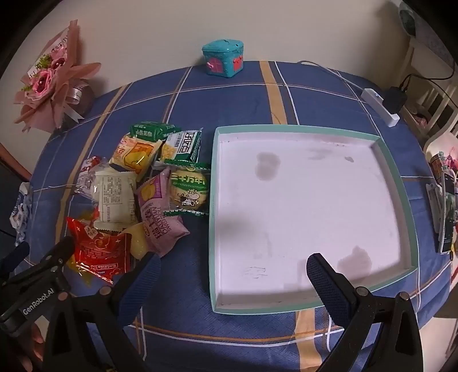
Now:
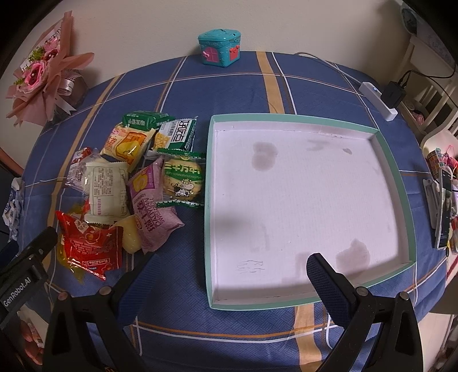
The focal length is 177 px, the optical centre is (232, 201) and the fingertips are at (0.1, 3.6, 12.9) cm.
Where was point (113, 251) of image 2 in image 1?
[122, 257]
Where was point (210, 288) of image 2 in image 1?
[214, 292]
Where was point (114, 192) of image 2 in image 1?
[123, 200]
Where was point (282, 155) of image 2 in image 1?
[285, 165]
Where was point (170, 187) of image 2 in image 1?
[177, 197]
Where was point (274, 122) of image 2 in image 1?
[277, 132]
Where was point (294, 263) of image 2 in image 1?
[296, 269]
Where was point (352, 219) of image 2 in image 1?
[354, 226]
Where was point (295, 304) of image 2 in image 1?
[296, 309]
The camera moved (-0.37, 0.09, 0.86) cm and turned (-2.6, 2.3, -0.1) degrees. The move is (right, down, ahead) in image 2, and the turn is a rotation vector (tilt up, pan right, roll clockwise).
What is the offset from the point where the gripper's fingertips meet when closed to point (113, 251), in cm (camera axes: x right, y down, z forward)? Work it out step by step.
In image 1: (122, 257)
Lens distortion: too large to triangulate
Depth ≈ 15.2 cm
Right of the camera ≈ -12.6 cm
Down from the camera ≈ 5.4 cm
From the fingertips = (right, down, depth) − fingertips = (-12.6, 5.4, 15.2) − (0.1, 3.6, 12.9) = (-12.7, 1.8, 2.3) cm
Would closing now pinch that exact spot? no
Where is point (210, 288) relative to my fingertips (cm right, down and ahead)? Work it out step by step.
In image 1: (214, 292)
Lens distortion: too large to triangulate
Depth ≈ 14.9 cm
Right of the camera ≈ -2.0 cm
Down from the camera ≈ 8.1 cm
From the fingertips = (right, down, depth) − fingertips = (-2.0, 8.1, 14.9) − (0.1, 3.6, 12.9) = (-2.1, 4.5, 2.0) cm
Would closing now pinch that exact spot? no
